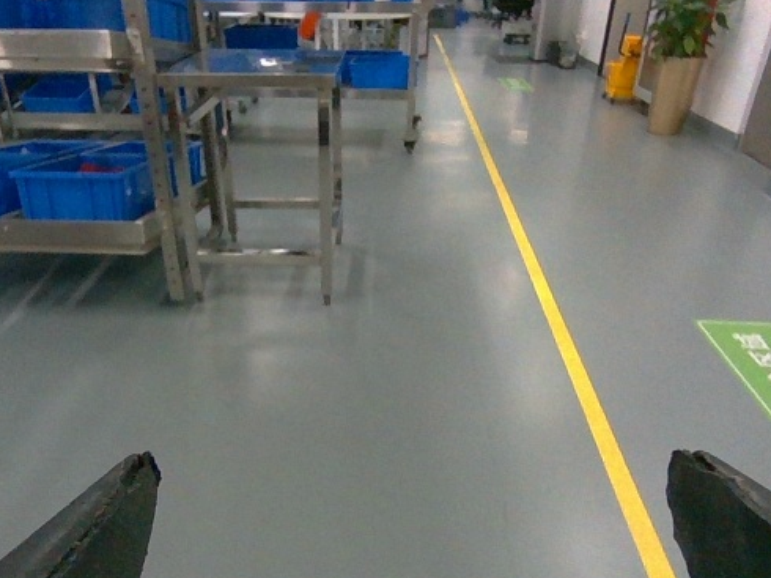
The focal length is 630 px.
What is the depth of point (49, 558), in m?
0.074
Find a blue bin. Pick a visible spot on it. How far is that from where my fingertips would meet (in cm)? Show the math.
Where the fingertips would meet: pixel (407, 482), depth: about 10.1 cm
Blue bin: pixel (68, 186), depth: about 193.9 cm
Forward = object depth - fingertip depth = 193.9 - 10.1 = 183.8 cm
Right of the fingertips: about -87.8 cm
Down from the fingertips: about -49.1 cm
Total distance = sqrt(forward^2 + right^2 + down^2) = sqrt(183.8^2 + (-87.8)^2 + (-49.1)^2) = 209.5 cm
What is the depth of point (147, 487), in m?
0.095
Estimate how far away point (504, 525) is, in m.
1.403
